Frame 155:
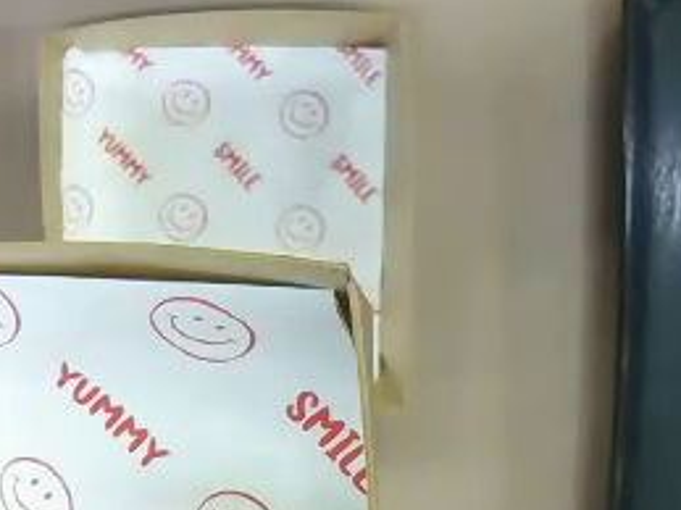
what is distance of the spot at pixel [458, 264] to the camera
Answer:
36.9 cm
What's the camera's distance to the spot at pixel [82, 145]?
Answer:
36.1 cm
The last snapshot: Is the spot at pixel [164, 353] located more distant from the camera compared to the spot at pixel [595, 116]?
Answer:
no
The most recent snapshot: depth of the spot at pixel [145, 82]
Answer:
35.5 cm
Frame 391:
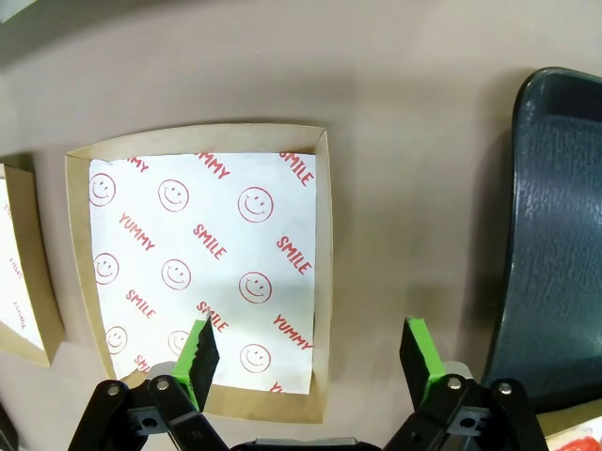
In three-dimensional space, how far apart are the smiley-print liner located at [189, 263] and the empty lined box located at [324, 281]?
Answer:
7.2 cm
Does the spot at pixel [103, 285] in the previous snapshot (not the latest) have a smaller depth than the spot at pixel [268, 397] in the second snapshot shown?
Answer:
yes
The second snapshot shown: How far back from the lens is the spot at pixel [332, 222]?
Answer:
16.3 cm
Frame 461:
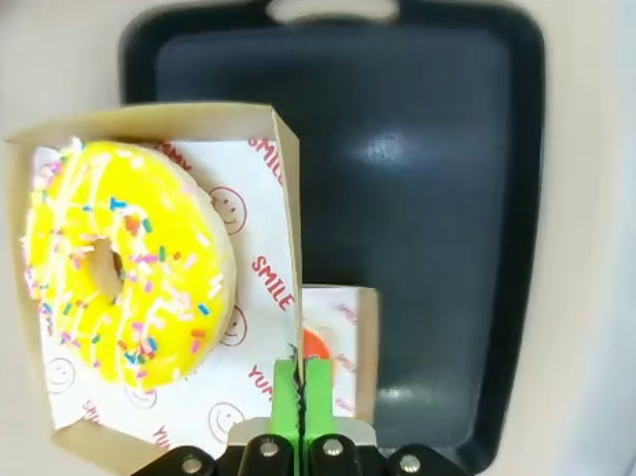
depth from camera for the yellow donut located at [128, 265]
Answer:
15.9 cm
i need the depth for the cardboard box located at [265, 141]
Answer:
15.9 cm
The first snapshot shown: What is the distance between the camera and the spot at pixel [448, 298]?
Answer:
37.2 cm
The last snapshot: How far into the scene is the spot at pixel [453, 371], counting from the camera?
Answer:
39.4 cm
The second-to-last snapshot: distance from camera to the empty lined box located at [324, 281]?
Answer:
16.4 cm
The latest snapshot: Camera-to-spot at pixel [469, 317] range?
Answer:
37.9 cm
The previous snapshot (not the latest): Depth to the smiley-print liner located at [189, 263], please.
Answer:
17.5 cm
